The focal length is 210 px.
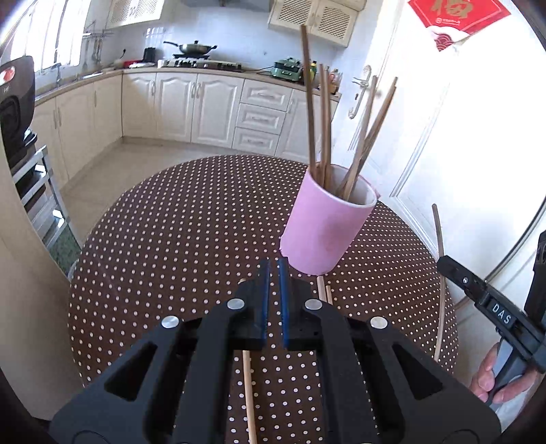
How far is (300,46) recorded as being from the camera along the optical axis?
1.637 meters

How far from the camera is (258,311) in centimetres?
7.4

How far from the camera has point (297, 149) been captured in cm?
187.4

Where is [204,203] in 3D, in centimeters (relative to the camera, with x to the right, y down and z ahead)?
(-10.1, -1.2, 29.0)

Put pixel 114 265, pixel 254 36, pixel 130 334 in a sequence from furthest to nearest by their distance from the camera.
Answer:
pixel 254 36 > pixel 114 265 > pixel 130 334

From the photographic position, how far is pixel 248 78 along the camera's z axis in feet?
4.756

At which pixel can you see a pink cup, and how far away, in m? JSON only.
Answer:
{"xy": [324, 221], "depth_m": 0.196}

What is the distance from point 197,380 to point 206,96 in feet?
6.121

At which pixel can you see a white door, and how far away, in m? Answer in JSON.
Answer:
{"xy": [427, 136], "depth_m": 0.433}

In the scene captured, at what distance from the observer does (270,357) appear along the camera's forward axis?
6.09 inches

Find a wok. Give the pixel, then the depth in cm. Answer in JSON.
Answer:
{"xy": [194, 49], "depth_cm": 139.0}

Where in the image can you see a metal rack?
[30,163]

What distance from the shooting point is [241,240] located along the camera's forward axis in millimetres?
253

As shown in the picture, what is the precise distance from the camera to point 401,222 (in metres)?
0.390

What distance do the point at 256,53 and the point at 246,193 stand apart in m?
2.073

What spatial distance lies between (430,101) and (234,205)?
571 millimetres

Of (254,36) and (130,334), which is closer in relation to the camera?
(130,334)

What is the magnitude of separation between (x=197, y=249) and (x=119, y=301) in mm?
108

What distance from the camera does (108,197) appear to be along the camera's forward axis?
110.9 centimetres

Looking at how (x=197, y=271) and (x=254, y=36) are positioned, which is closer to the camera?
(x=197, y=271)

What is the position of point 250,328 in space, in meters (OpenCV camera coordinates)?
(-0.009, 0.042, 0.067)

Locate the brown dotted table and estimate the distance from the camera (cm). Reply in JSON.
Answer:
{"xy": [190, 221], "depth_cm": 25.5}
